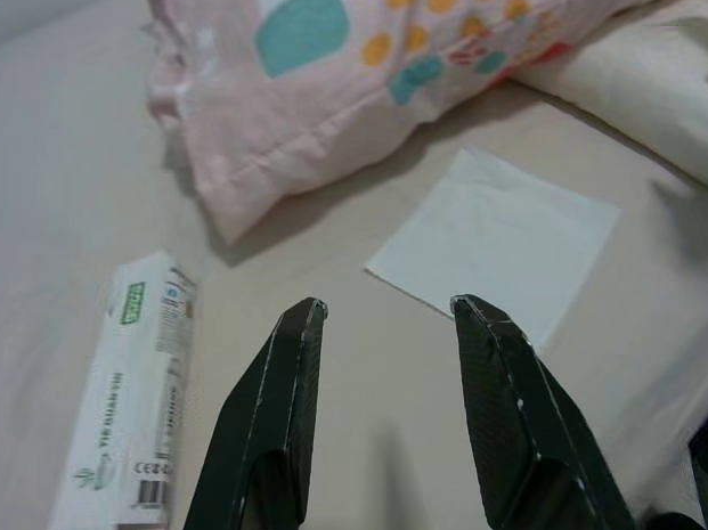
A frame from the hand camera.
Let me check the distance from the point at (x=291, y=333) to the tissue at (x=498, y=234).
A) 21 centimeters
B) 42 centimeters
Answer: A
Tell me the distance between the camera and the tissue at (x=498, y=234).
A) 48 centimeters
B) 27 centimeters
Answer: B
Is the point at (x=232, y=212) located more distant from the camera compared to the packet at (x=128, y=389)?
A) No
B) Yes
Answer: B
